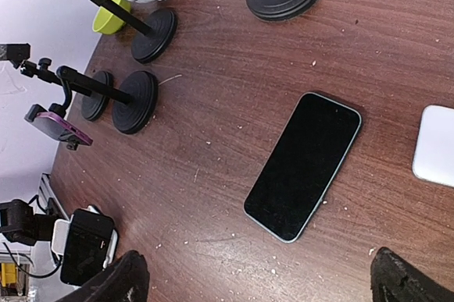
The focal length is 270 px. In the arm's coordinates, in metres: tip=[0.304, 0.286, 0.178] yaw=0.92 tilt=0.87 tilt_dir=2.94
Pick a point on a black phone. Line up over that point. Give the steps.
Black phone: pixel (303, 166)
Where the gripper would land: (338, 235)
Error right in the image ~ -0.029 m
Error up in the image ~ 0.070 m
Image right, in the arm's axes = (cos(yaw), sin(yaw)) = (cos(0.92), sin(0.92)) = (0.606, 0.796)
Image up, in the arm's axes = (-sin(yaw), cos(yaw)) = (-0.796, 0.606)
Move = error right * image right + error up * image up = -0.029 * (0.606, 0.796) + 0.070 * (-0.796, 0.606) = (-0.073, 0.019) m
Goal = tip + move = (0.304, 0.286) + (-0.073, 0.019) = (0.231, 0.305) m
Distance to move = sqrt((-0.073)**2 + 0.019**2) = 0.075 m
Lined up already (within 0.02 m)? 0.075 >= 0.02, so no
